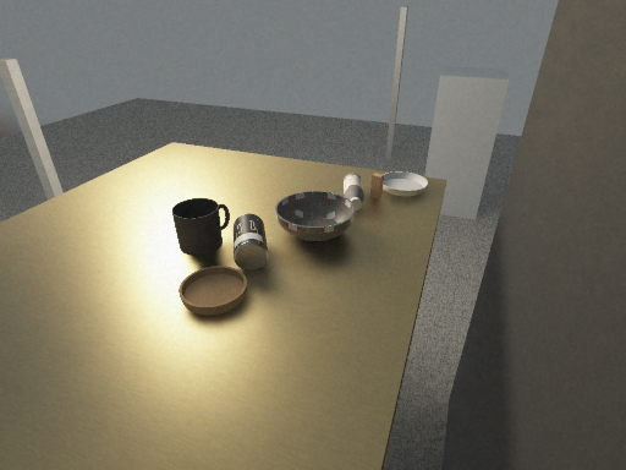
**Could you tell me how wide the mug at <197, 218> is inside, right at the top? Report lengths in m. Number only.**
0.090

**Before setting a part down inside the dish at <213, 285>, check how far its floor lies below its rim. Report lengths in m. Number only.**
0.014

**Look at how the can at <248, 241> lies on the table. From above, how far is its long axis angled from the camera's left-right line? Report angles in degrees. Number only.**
80

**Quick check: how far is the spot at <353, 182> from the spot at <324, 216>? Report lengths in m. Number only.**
0.134

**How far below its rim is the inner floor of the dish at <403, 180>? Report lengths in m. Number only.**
0.018

